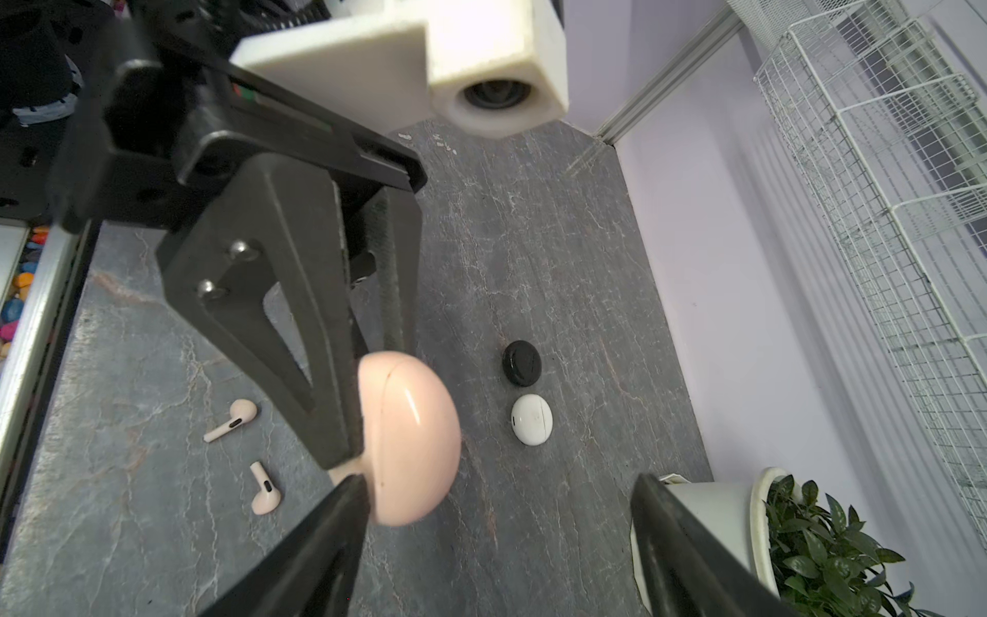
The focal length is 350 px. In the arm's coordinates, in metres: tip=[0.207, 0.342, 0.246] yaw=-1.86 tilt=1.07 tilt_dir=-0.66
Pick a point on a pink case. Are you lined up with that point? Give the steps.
Pink case: at (412, 437)
Spot straight below the gripper: (333, 496)
Error right in the picture ≈ -0.024 m (measured parallel to the ground, though from here the point appears right of the landing spot)
Error up in the picture ≈ 0.014 m
Picture right, in the arm's axes = (cos(yaw), sin(yaw)) = (cos(-1.86), sin(-1.86)) = (-0.285, -0.958)
Picture up, in the arm's axes = (-sin(yaw), cos(yaw)) = (0.958, -0.285)
Move = error right × picture right + error up × picture up = -0.024 × (-0.285, -0.958) + 0.014 × (0.958, -0.285) = (0.020, 0.019) m
Target = tip + move = (0.207, 0.342) + (0.020, 0.019) = (0.227, 0.361) m
Length of the move = √(0.020² + 0.019²) = 0.028 m
Lined up (within 0.02 m)? 0.028 ≥ 0.02, so no
